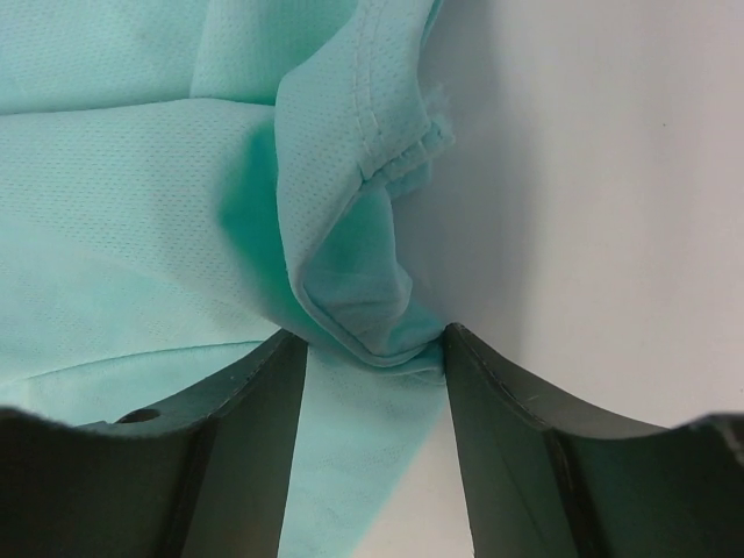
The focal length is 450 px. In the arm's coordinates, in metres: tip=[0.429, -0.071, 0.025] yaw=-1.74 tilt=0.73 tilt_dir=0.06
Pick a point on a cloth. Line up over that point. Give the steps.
Cloth: at (207, 156)
Where the gripper would land: (368, 330)
Offset right in the image ≈ -0.042 m
Offset up in the image ≈ 0.056 m
Image right, in the arm's axes = (cos(yaw), sin(yaw)) = (cos(-1.74), sin(-1.74)) = (-0.168, -0.986)
Image up, in the arm's axes = (-sin(yaw), cos(yaw)) = (0.986, -0.168)
Move = offset right * image right + offset up * image up = -0.042 * (-0.168, -0.986) + 0.056 * (0.986, -0.168) = (0.062, 0.032) m
Target = tip + move = (0.429, -0.071) + (0.062, 0.032) = (0.491, -0.039) m
Length of the move = sqrt(0.062^2 + 0.032^2) = 0.070 m
Already lined up (within 0.02 m)? 0.070 >= 0.02, so no
